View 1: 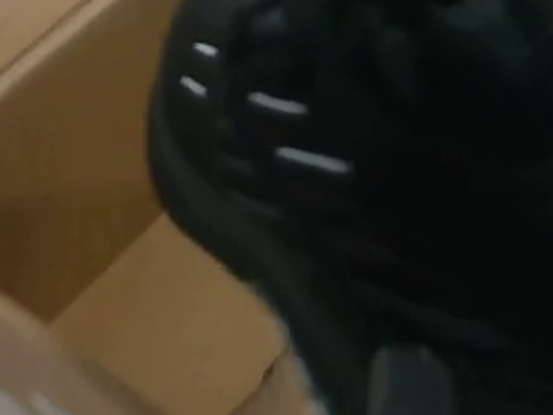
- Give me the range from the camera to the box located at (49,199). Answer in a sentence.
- Looking through the camera, the box located at (49,199) is about 22.1 in away.
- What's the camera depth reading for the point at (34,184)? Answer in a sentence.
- Along the camera's viewing axis, the point at (34,184) is 21.7 in out.
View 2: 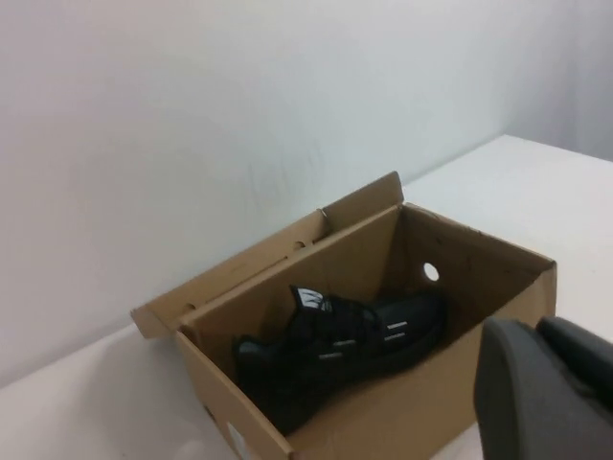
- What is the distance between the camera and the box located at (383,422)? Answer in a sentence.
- The box located at (383,422) lies at roughly 18.8 in from the camera.
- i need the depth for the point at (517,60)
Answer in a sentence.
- The camera is separated from the point at (517,60) by 40.8 in.
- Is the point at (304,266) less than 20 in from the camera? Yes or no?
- no
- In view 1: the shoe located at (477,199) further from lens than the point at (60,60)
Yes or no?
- no
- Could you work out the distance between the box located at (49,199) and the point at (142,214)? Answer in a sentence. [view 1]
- The 3D distance between the box located at (49,199) and the point at (142,214) comes to 2.5 in.
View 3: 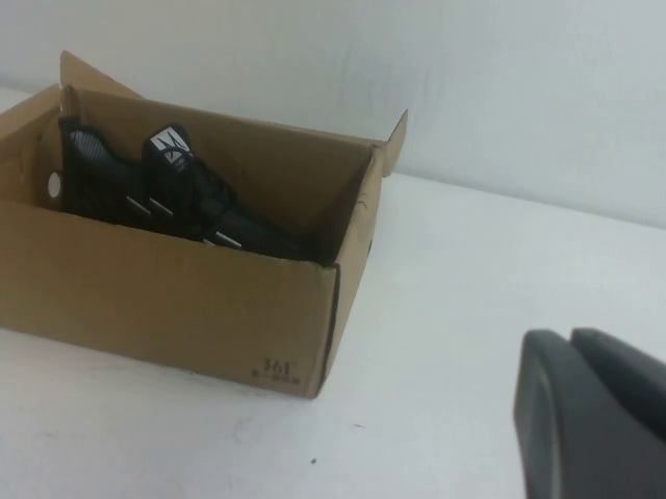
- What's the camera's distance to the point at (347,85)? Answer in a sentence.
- Judging by eye, the point at (347,85) is 31.4 in from the camera.
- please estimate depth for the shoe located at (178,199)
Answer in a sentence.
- The camera is separated from the shoe located at (178,199) by 21.9 in.
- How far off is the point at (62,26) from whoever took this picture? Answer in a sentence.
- The z-distance from the camera to the point at (62,26) is 33.9 in.
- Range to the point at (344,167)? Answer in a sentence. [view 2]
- The distance between the lens and the point at (344,167) is 37.0 in.
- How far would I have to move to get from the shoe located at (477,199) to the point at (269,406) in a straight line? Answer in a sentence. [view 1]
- The shoe located at (477,199) and the point at (269,406) sit about 6.4 in from each other.
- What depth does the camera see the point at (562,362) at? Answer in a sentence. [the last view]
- The point at (562,362) lies at roughly 3.9 in from the camera.
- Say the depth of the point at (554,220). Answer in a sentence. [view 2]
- The distance between the lens and the point at (554,220) is 33.1 in.
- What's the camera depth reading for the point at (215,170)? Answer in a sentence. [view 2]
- The photo places the point at (215,170) at a depth of 32.2 in.
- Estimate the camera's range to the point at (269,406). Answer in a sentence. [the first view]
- The point at (269,406) has a depth from the camera of 15.0 in.
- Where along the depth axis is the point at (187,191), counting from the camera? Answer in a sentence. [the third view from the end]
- The camera's distance to the point at (187,191) comes out to 12.1 in.
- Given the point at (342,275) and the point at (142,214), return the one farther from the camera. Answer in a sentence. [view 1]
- Of the pair the point at (342,275) and the point at (142,214), the one farther out is the point at (142,214).
